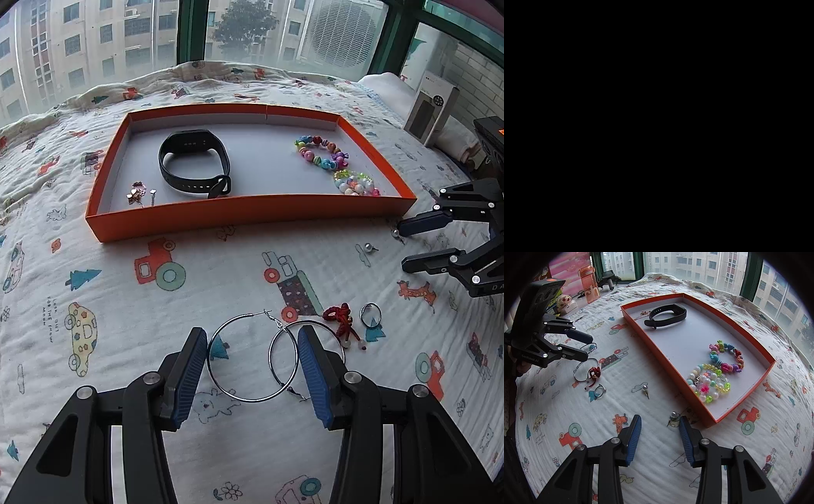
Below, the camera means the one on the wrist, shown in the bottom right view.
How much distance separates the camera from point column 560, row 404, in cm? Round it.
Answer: Roughly 14 cm from the viewpoint.
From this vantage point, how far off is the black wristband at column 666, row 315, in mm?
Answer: About 244 mm.
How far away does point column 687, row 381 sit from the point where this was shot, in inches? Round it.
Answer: Its depth is about 6 in.
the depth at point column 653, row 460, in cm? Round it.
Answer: It's about 11 cm away.
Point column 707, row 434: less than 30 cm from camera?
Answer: Yes.
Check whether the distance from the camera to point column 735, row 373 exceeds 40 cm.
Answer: No.
